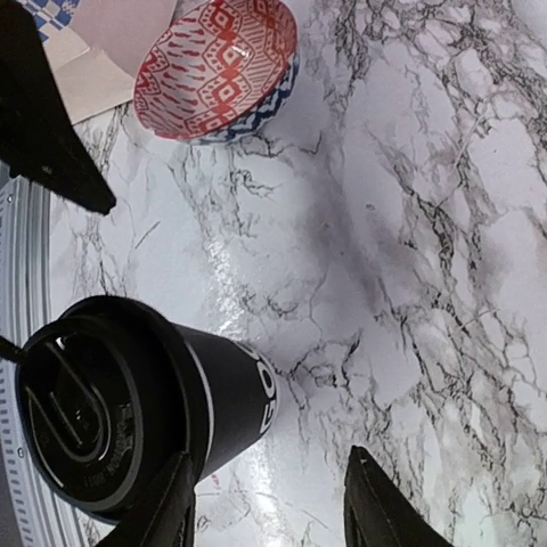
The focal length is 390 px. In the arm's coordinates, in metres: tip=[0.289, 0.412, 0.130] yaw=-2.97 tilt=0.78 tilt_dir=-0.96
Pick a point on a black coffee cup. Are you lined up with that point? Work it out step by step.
Black coffee cup: pixel (123, 388)
Going straight down, the gripper lands at: (352, 413)
Offset right in the picture ≈ -0.049 m
Offset up in the picture ≈ 0.020 m
Picture right, in the arm's axes = (cos(yaw), sin(yaw)) = (cos(-2.97), sin(-2.97)) = (-0.985, -0.171)
Picture up, in the arm's axes = (-sin(yaw), cos(yaw)) = (0.171, -0.985)
Move = offset right · picture right + offset up · picture up = -0.049 · (-0.985, -0.171) + 0.020 · (0.171, -0.985) = (0.052, -0.011) m
New position = tip + move = (0.289, 0.412) + (0.052, -0.011) = (0.341, 0.401) m
Distance to move = √(0.052² + (-0.011)²) = 0.053 m
Lined up (within 0.02 m)? 0.053 ≥ 0.02, so no
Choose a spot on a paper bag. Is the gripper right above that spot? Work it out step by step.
Paper bag: pixel (98, 40)
Going straight down, the gripper lands at: (352, 413)
Offset right in the picture ≈ -0.151 m
Offset up in the picture ≈ 0.254 m
Picture right, in the arm's axes = (cos(yaw), sin(yaw)) = (cos(-2.97), sin(-2.97)) = (-0.985, -0.171)
Picture up, in the arm's axes = (-sin(yaw), cos(yaw)) = (0.171, -0.985)
Move = offset right · picture right + offset up · picture up = -0.151 · (-0.985, -0.171) + 0.254 · (0.171, -0.985) = (0.192, -0.224) m
New position = tip + move = (0.289, 0.412) + (0.192, -0.224) = (0.481, 0.188) m
Distance to move = √(0.192² + (-0.224)²) = 0.295 m
Lined up (within 0.02 m)? 0.295 ≥ 0.02, so no
